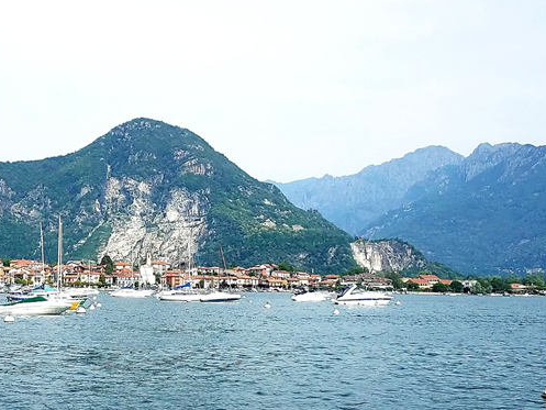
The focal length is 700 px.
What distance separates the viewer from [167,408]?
25.8 meters

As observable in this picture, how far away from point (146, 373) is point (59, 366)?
518cm

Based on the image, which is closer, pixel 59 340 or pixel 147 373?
pixel 147 373

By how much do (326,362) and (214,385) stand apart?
1263cm

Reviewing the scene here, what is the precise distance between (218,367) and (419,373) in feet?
36.1

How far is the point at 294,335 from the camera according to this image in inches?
2563

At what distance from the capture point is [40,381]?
102 ft

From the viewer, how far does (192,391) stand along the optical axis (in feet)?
98.2

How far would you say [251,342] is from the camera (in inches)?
2227

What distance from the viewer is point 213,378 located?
34184 millimetres

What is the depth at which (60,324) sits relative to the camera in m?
71.3

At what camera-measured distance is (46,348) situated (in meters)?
45.9

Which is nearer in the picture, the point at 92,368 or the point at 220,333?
the point at 92,368

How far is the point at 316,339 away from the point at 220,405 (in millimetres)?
35648

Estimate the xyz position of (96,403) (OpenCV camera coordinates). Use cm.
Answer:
(-667, 752, 2587)

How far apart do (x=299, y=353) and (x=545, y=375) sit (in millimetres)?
15908

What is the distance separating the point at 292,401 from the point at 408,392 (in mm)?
6141

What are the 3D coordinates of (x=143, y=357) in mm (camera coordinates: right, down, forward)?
(-7969, 9420, 42380)

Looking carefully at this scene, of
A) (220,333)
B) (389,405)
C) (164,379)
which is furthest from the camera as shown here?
(220,333)

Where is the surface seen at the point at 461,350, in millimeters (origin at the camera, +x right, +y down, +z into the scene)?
(14385, 11213, 54609)

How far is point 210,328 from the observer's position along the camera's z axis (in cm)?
7433

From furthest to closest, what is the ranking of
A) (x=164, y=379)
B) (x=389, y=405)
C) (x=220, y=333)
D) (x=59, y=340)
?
(x=220, y=333) > (x=59, y=340) > (x=164, y=379) > (x=389, y=405)

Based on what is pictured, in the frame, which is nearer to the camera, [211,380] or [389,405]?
[389,405]
